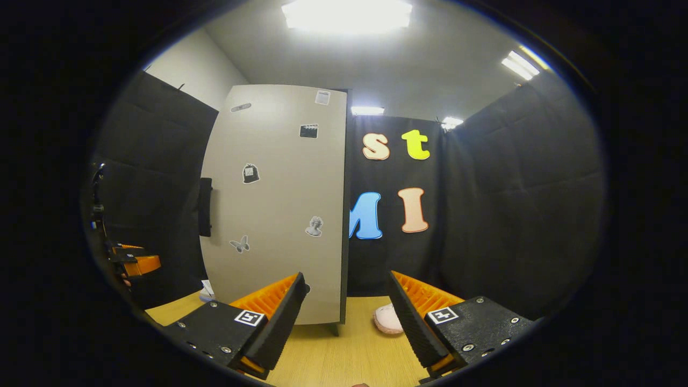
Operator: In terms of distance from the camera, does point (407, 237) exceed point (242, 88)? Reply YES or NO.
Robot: YES.
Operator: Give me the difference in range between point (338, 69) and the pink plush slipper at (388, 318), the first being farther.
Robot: The distance from the camera to point (338, 69) exceeds that to the pink plush slipper at (388, 318) by 0.998 m.
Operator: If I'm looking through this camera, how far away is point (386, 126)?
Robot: The depth of point (386, 126) is 1.127 m.
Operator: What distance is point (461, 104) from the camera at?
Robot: From where the picture was taken, point (461, 104) is about 1.664 m away.
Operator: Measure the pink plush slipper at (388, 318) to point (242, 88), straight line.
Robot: The distance from the pink plush slipper at (388, 318) to point (242, 88) is 0.939 m.
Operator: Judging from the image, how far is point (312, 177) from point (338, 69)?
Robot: The real-world distance between point (312, 177) and point (338, 69) is approximately 1.974 m.
